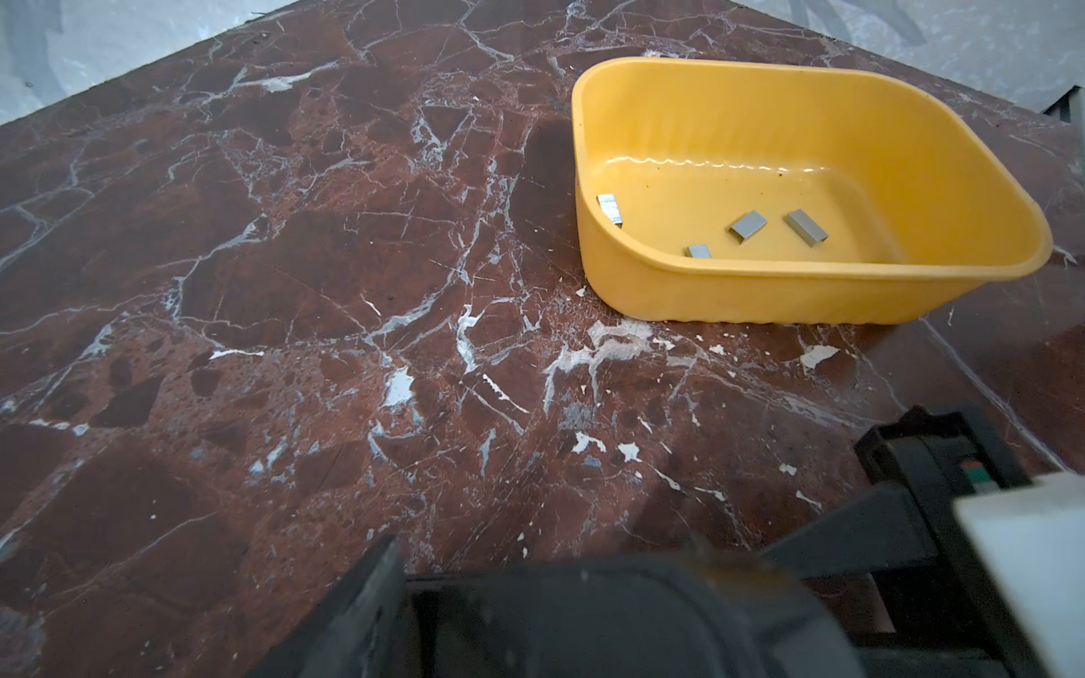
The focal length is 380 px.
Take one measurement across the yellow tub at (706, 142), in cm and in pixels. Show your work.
Physical span ≈ 16.6 cm
Edge pixels: (808, 322), (814, 68)
Apparent span = sqrt((814 - 808)^2 + (322 - 68)^2) = 254 px
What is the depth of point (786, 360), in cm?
22.5
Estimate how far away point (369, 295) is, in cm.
22.9
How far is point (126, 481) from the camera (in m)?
0.17
